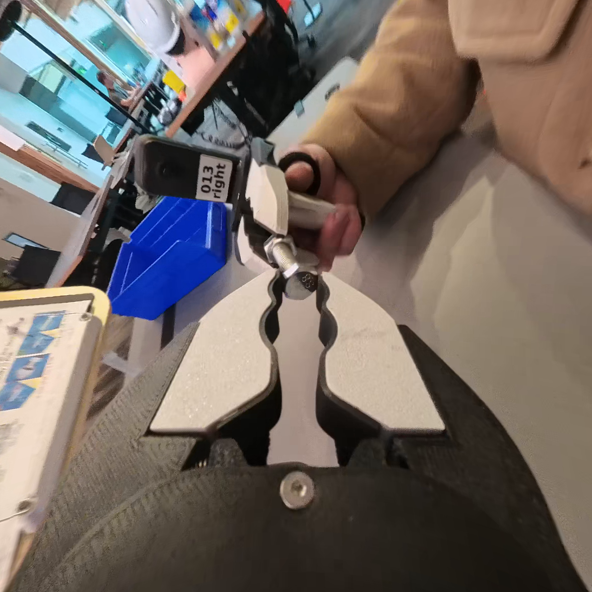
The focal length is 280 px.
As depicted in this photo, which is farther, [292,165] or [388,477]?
[292,165]

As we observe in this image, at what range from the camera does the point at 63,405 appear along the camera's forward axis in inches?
10.74

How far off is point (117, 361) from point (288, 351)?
0.239m

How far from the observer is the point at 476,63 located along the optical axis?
0.260 m

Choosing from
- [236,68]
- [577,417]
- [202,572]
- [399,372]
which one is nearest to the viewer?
[202,572]

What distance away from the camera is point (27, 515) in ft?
0.719

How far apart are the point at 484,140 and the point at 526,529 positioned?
0.357 metres

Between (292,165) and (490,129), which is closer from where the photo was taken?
(292,165)

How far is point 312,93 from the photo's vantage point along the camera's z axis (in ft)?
1.936

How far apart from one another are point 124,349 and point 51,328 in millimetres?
2805

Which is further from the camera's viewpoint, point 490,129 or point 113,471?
point 490,129

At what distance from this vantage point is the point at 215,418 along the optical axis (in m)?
0.065

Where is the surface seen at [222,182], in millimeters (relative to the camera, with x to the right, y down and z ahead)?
(-69, -106, 261)

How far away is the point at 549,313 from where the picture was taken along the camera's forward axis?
0.657ft

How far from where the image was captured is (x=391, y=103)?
0.855 ft

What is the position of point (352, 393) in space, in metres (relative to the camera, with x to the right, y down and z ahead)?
(0.015, 0.025, 0.070)

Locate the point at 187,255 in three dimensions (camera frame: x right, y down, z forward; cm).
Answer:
(-19.0, -7.2, 49.1)

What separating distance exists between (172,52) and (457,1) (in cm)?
162.5

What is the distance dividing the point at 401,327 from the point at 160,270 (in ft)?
1.669

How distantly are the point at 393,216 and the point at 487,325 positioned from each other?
0.535ft

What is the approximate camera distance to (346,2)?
271.9cm

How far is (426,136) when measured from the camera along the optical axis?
0.916 feet

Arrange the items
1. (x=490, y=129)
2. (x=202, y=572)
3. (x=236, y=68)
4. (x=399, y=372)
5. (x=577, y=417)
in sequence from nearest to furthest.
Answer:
1. (x=202, y=572)
2. (x=399, y=372)
3. (x=577, y=417)
4. (x=490, y=129)
5. (x=236, y=68)
